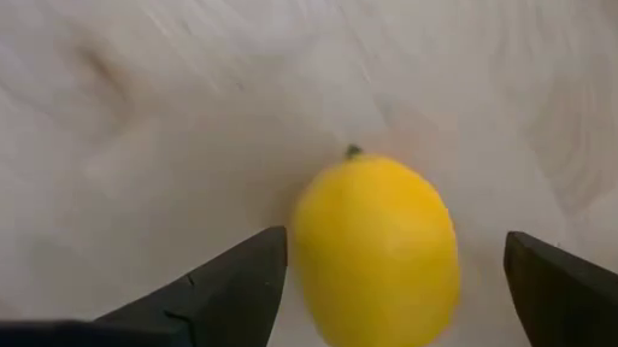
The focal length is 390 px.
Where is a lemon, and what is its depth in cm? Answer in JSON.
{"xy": [376, 252], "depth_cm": 11.4}
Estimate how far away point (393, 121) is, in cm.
15.6
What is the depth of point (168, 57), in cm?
13.2
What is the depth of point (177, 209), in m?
0.143
